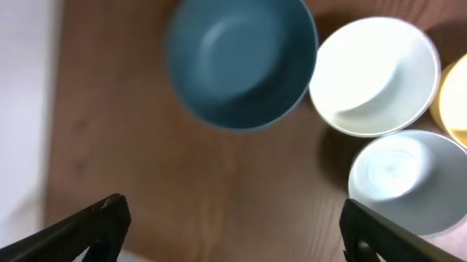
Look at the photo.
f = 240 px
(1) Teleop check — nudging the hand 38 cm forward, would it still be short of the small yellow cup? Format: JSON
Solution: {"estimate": false}
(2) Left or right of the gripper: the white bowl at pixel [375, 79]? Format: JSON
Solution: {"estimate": "right"}
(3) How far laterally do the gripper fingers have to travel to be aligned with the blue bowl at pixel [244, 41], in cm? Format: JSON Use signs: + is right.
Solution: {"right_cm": 1.5}
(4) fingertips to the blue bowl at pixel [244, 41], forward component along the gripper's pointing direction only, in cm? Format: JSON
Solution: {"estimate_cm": 25.2}
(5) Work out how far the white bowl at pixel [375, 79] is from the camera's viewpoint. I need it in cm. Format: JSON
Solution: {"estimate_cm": 27.3}
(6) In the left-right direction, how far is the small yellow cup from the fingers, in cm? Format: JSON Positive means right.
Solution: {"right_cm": 23.8}
